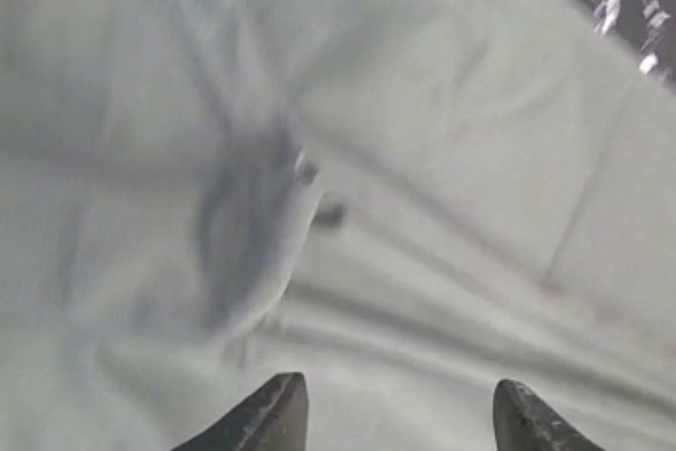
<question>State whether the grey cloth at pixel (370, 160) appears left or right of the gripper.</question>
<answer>left</answer>
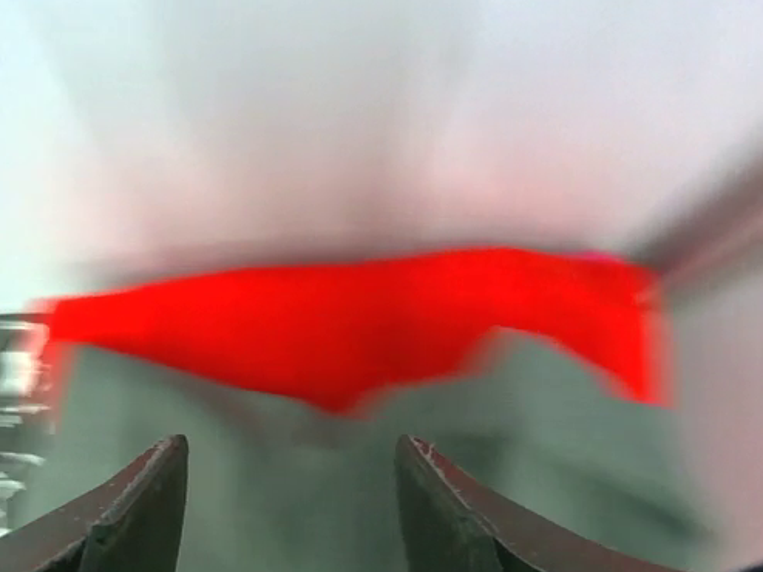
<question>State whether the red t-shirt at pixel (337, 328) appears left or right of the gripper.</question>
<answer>right</answer>
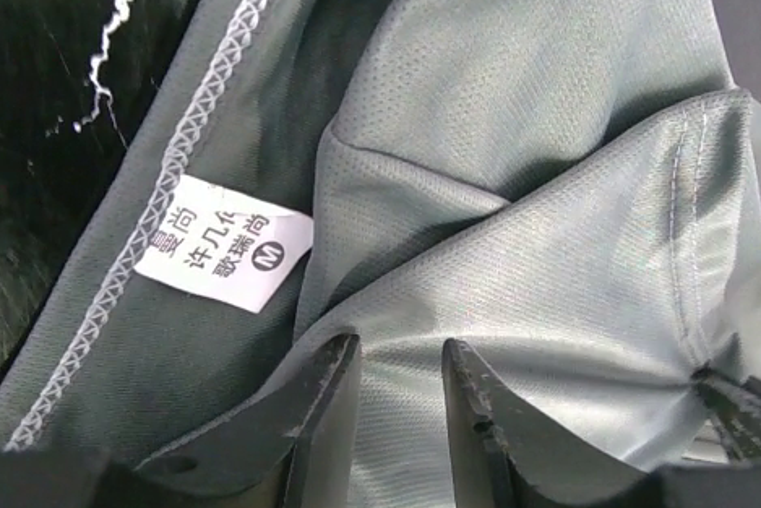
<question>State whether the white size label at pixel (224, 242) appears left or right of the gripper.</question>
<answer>left</answer>
